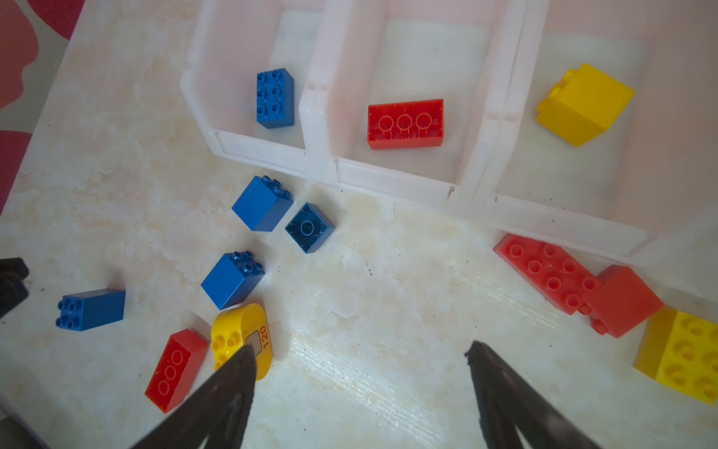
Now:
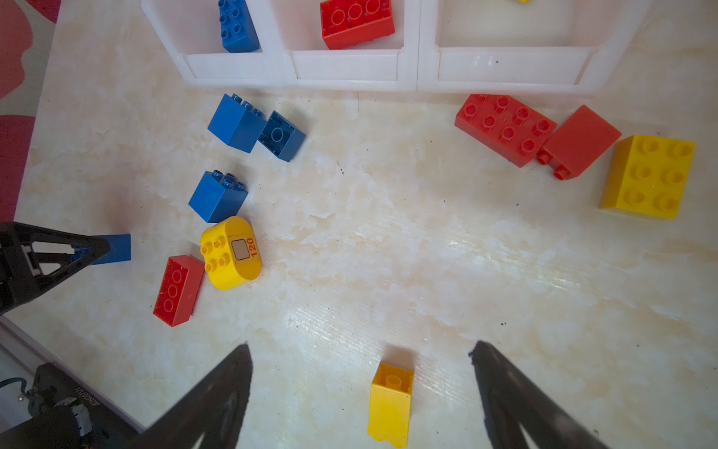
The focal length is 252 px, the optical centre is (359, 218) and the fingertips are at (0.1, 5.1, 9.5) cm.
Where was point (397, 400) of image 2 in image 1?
out of view
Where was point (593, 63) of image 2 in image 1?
[651, 247]
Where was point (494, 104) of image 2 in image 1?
[540, 250]
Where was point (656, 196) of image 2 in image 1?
[697, 381]
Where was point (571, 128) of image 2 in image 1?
[614, 289]
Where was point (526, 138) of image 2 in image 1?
[571, 292]
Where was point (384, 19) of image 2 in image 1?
[435, 138]
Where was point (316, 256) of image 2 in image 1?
[333, 357]
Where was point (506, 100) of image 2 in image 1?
[554, 249]
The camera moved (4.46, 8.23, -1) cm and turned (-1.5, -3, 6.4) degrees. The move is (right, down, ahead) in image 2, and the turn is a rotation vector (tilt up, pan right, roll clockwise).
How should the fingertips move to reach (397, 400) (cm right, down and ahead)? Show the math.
Match in image 1: out of view, so can't triangulate
Depth ≈ 19.4 cm
Right of the camera ≈ 2.9 cm
Down from the camera ≈ 13.1 cm
Offset = (right, down, depth) - fingertips = (2.9, 13.1, 19.4) - (0.1, 5.1, 9.5) = (2.8, 8.0, 9.9) cm
Between the fingers? no
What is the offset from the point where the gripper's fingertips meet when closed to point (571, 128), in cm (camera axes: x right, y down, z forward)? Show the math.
Match in image 1: (614, 289)
Lens distortion: small, but non-square pixels can throw off triangulation
Depth ≈ 18.3 cm
Right of the camera ≈ 15.4 cm
Down from the camera ≈ -6.1 cm
Offset = (right, down, depth) - fingertips = (15.4, -6.1, 18.3) - (0.1, 5.1, 9.5) = (15.3, -11.2, 8.8) cm
Between the fingers? no
